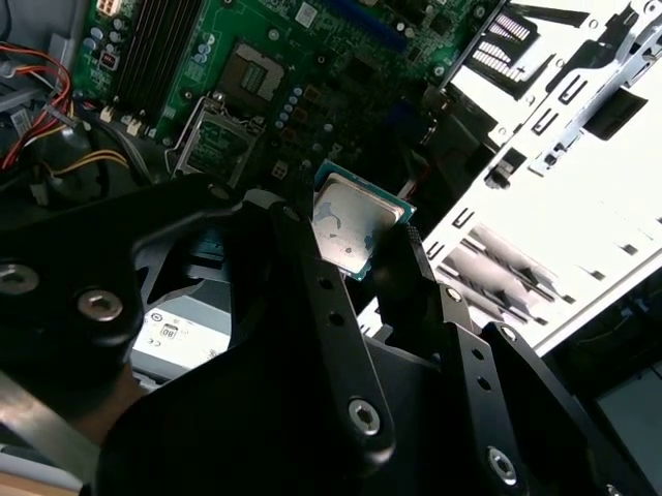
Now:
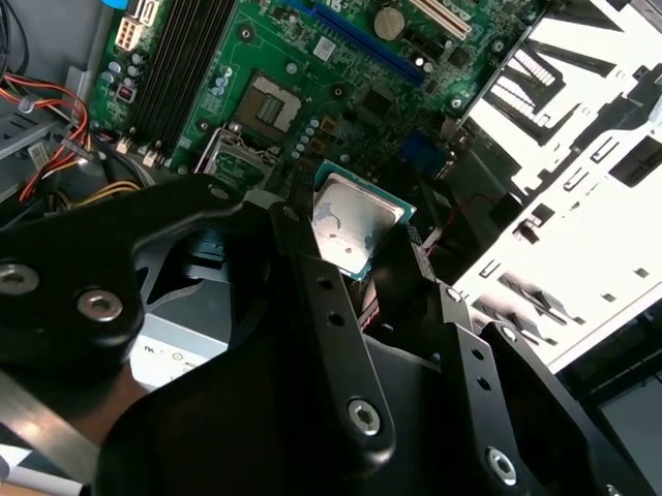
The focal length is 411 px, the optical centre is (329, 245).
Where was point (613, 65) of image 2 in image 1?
[586, 14]
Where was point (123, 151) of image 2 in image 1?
[107, 120]
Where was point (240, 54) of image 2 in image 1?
[222, 20]
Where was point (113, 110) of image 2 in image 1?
[96, 78]
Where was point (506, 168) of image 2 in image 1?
[483, 126]
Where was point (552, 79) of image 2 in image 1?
[527, 32]
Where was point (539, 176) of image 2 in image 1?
[515, 131]
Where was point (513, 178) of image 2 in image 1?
[489, 133]
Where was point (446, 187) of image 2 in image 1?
[426, 150]
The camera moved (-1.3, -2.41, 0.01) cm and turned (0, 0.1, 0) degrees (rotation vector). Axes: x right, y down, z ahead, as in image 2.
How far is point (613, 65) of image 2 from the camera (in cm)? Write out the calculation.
Match in image 1: (586, 14)
Lens distortion: small
Without the rotation = (586, 14) rotated by (0, -0.1, 0) degrees = (585, 14)
Disparity in y = 14 - 65 = -51 px
Pixels from centre = 14 - 245 = -231 px
Depth = (focal length * move down - pixels from centre * move ahead) / disparity = (411 * (-2.41) - (-231) * 0.01) / (-51) = (-990.51 - (-2.31)) / (-51) = -988.2 / (-51) = 19.4 cm
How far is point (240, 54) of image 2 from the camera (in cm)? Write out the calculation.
Match in image 1: (222, 20)
Lens distortion: small
Without the rotation = (222, 20) rotated by (0, -0.1, 0) degrees = (221, 20)
Disparity in y = 20 - 54 = -34 px
Pixels from centre = 20 - 245 = -225 px
Depth = (focal length * move down - pixels from centre * move ahead) / disparity = (411 * (-2.41) - (-225) * 0.01) / (-34) = (-990.51 - (-2.25)) / (-34) = -988.26 / (-34) = 29.1 cm
